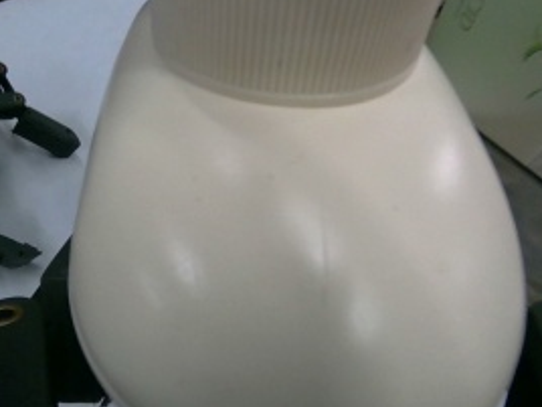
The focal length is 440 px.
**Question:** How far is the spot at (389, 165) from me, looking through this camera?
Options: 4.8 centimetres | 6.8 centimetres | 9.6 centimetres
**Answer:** 6.8 centimetres

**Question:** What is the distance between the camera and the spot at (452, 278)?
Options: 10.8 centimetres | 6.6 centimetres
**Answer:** 6.6 centimetres

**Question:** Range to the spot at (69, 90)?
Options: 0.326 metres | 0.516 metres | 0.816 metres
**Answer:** 0.326 metres

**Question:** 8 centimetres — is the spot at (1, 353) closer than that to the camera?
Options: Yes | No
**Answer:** Yes

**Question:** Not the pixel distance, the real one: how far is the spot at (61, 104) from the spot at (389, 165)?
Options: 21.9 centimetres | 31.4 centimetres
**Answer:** 31.4 centimetres

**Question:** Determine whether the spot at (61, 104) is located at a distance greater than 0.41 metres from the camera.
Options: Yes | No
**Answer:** No

